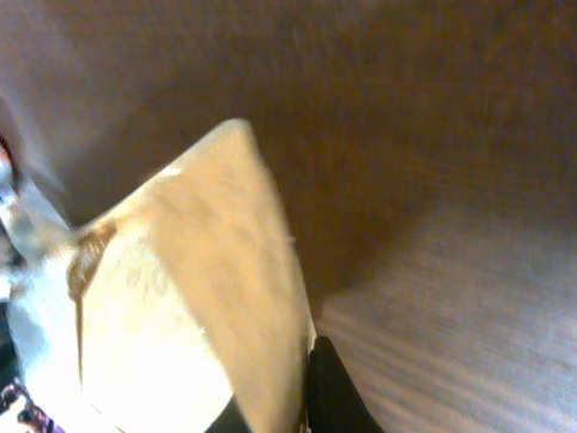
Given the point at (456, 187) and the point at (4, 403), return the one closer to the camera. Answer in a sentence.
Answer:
The closer one is the point at (456, 187).
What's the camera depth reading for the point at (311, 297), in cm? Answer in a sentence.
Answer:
The depth is 10.0 cm.
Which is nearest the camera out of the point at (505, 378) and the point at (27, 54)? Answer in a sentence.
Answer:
The point at (505, 378) is closer to the camera.
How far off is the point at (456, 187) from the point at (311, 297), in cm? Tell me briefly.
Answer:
Best guess: 5.1 cm.
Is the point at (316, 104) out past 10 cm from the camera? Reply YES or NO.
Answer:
NO
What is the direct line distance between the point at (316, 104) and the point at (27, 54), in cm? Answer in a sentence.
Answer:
It's about 10.0 cm.
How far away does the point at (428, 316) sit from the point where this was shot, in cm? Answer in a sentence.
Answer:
The depth is 8.0 cm.
